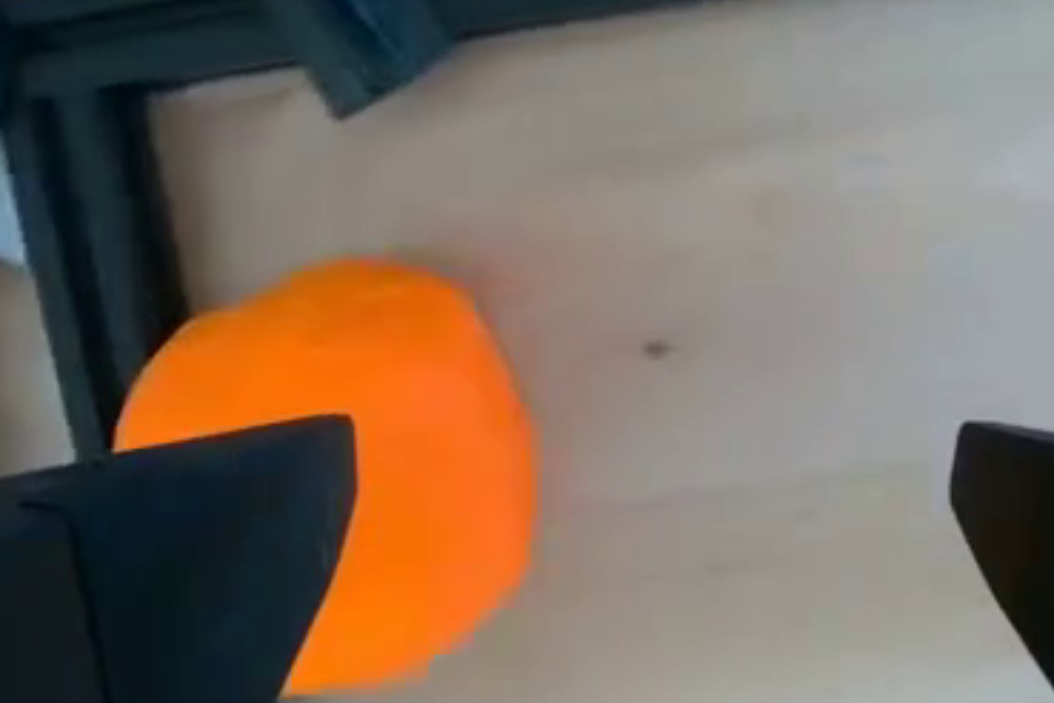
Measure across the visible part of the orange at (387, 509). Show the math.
True size ≈ 6.7 cm
Edge pixels: (243, 303), (473, 631)
Size in pixels = √((473 − 243)² + (631 − 303)²) = 401 px
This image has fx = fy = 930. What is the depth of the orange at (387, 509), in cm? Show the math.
Distance from the camera = focal length × true size ÷ size in pixels = 930 × 6.7 ÷ 401 = 15.5 cm
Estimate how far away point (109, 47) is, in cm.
18.1
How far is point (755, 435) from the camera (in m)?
0.20
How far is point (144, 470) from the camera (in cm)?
7.6
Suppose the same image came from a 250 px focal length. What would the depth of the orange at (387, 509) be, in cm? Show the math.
Distance from the camera = focal length × true size ÷ size in pixels = 250 × 6.7 ÷ 401 = 4.2 cm
